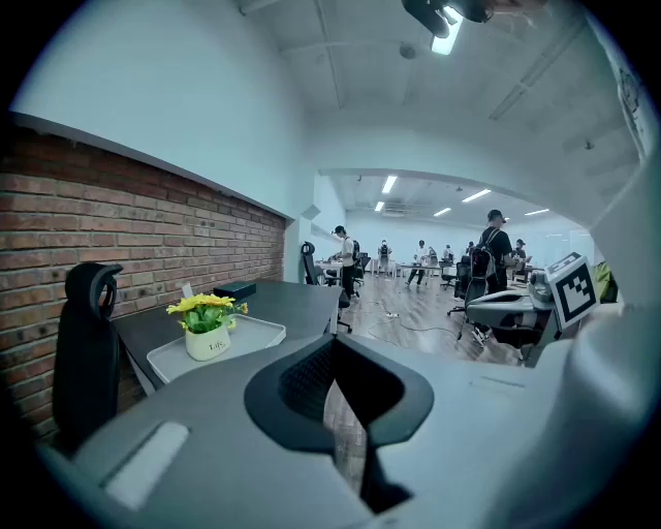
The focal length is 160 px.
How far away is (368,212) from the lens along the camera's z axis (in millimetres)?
5173

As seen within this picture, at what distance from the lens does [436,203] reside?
4.367 m

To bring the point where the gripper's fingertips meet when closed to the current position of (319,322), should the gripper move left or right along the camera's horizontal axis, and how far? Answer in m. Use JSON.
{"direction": "left", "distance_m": 0.065}

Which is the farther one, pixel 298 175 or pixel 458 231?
pixel 458 231

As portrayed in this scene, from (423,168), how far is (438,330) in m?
2.100

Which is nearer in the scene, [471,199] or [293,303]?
[293,303]

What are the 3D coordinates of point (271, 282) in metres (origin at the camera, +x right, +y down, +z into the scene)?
(-0.528, 0.170, 1.276)

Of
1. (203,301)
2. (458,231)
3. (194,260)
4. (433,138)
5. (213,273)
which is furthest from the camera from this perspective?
(458,231)

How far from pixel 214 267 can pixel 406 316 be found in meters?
2.551

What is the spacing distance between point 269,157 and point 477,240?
22.732 ft

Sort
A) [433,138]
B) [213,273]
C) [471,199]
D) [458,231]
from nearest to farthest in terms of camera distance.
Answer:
[213,273] → [433,138] → [471,199] → [458,231]

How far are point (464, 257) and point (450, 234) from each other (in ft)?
10.360

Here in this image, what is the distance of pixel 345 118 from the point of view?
165.1 cm

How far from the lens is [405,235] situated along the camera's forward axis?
16.517 ft

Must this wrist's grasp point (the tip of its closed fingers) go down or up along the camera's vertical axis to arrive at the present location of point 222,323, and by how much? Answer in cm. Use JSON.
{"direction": "down", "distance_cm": 11.8}

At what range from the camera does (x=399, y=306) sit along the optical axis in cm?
274.9

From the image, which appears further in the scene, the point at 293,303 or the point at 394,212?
the point at 394,212

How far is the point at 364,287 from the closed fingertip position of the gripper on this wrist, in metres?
4.054

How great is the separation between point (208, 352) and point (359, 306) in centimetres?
262.6

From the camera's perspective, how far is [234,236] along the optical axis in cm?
104.1

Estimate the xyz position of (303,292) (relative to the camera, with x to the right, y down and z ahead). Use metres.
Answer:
(-0.210, 0.214, 1.078)

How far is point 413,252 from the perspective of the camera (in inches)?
197.03

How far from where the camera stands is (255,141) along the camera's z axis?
0.910m

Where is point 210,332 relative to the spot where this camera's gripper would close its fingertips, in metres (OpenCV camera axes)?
(-0.320, 0.124, 0.206)

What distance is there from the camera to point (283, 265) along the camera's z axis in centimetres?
184.3

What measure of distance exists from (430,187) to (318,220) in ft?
10.459

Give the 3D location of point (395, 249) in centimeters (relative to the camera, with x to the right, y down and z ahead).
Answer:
(213.1, -45.4, 510.1)
